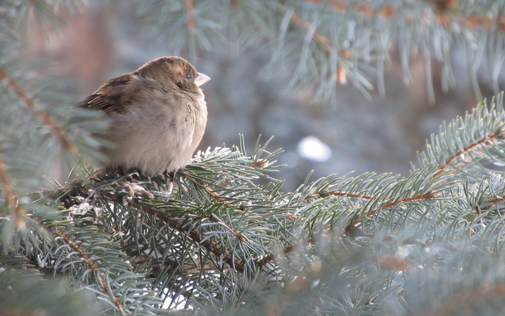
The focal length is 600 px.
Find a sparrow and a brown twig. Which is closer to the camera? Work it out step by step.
Sparrow: pixel (152, 115), depth ≈ 44.0 cm
Brown twig: pixel (196, 237), depth ≈ 33.5 cm
Depths: 33.5 < 44.0
Closer to the camera: brown twig
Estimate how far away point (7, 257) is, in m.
0.305
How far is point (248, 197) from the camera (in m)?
0.356
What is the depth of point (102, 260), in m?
0.303
